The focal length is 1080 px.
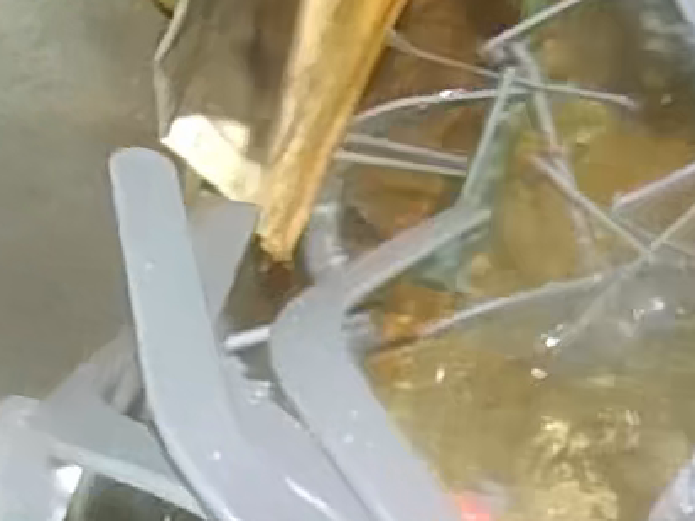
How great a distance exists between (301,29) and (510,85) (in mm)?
140

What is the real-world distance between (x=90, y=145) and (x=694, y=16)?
51.5cm

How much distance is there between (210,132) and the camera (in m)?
0.58

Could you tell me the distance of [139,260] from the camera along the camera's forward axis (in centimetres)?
32.5

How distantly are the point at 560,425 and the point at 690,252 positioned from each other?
0.454 ft

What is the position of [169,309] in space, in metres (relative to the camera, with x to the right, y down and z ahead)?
(-0.050, 0.014, 0.316)

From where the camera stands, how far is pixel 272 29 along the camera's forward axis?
625 mm

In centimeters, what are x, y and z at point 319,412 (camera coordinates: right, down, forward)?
(-0.8, 4.3, 31.3)

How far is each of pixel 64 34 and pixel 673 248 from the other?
0.62 meters

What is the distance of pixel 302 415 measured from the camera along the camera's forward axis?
0.31 meters

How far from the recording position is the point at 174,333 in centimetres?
31.1

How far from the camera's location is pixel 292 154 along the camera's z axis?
24.32 inches

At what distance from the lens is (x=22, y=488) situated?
0.42 m

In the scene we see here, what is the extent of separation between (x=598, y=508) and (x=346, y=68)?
0.991 ft

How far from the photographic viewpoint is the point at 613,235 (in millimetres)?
628

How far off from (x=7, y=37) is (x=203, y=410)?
781mm

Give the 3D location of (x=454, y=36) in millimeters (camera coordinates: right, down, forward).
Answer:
(83, -174, 825)

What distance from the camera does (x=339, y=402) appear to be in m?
0.32
